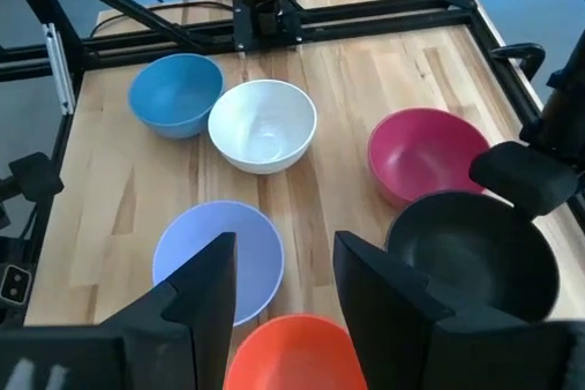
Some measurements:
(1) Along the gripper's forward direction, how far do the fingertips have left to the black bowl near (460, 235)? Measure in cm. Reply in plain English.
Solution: That'd be 26.0cm.
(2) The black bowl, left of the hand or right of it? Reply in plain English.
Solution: I'm going with right.
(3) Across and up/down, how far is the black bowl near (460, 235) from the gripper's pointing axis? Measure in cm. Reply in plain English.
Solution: It's 21.2cm to the right and 13.7cm down.
